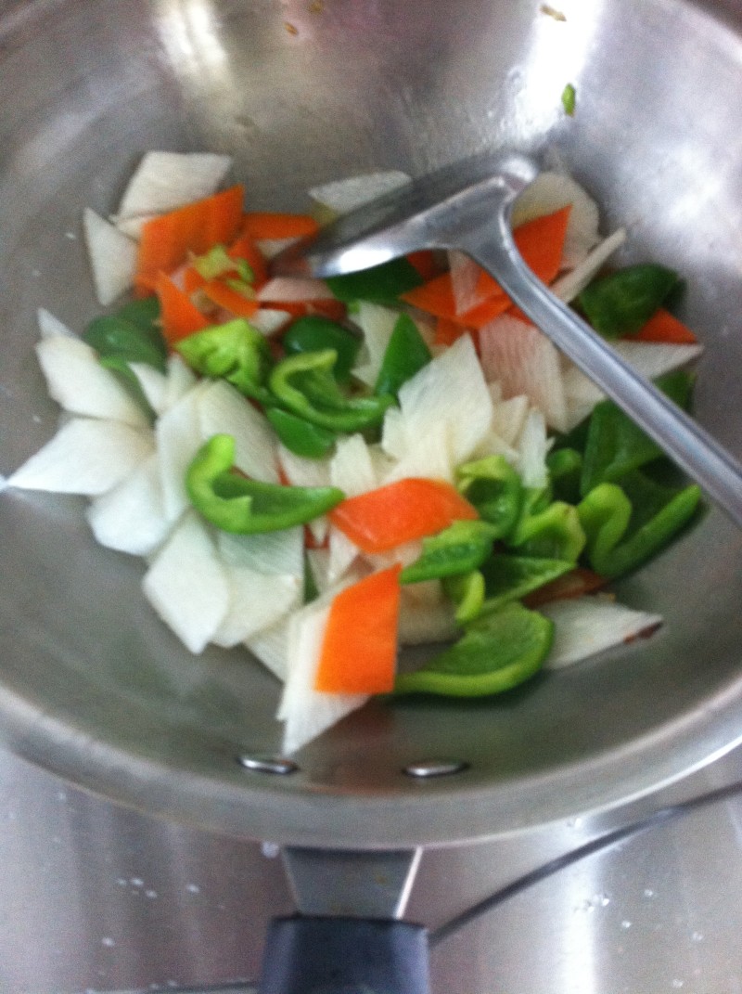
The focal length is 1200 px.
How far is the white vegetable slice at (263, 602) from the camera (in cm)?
35.5
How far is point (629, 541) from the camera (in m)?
0.364
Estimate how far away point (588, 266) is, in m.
0.412
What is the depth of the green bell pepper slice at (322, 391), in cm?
38.8
